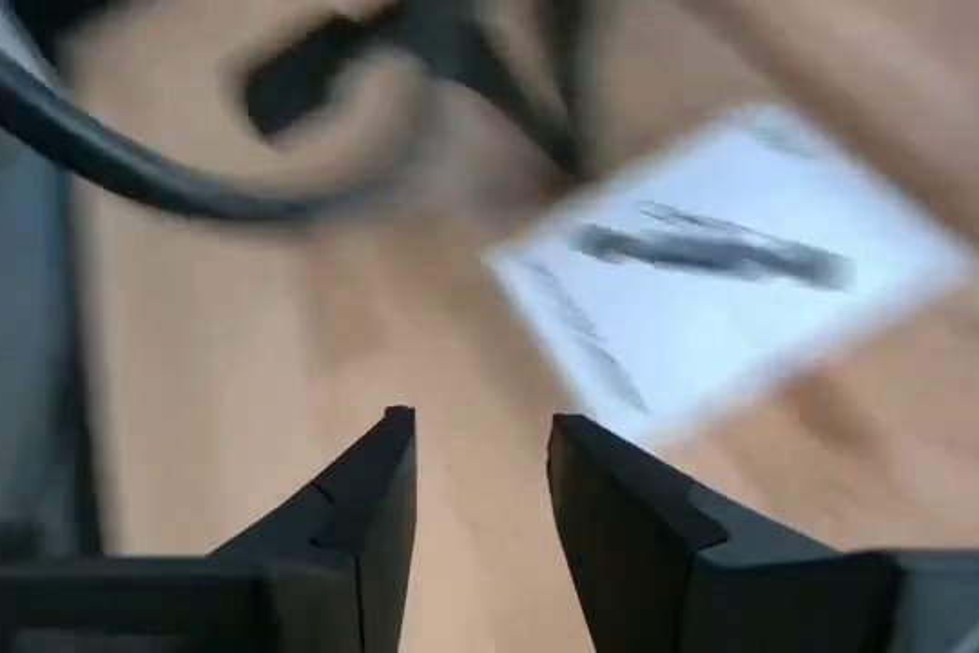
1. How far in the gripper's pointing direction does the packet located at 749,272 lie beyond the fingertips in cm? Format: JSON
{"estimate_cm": 9.9}
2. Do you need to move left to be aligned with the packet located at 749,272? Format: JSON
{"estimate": false}
